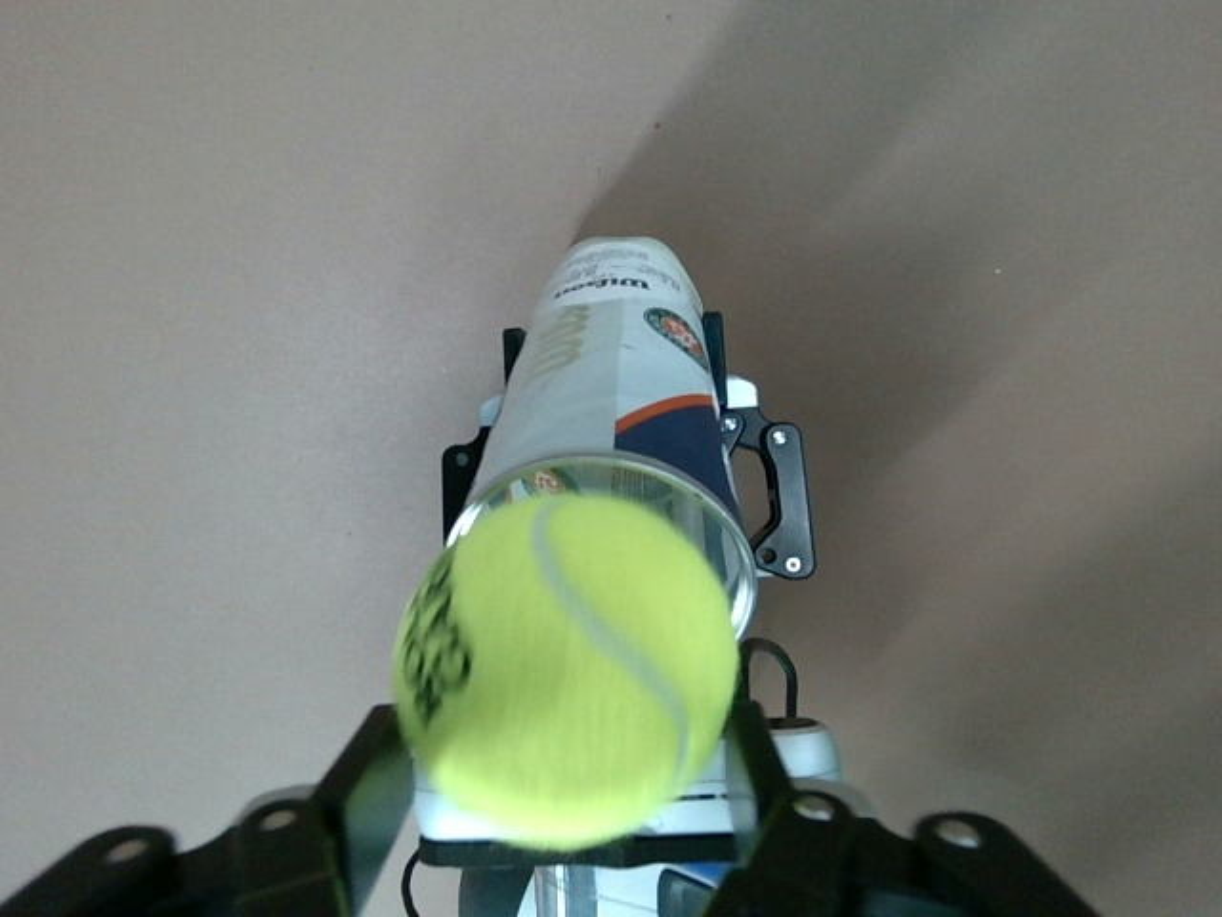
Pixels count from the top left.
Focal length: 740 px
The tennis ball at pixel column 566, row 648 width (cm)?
6.5 cm

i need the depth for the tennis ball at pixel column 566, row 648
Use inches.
5.2 in

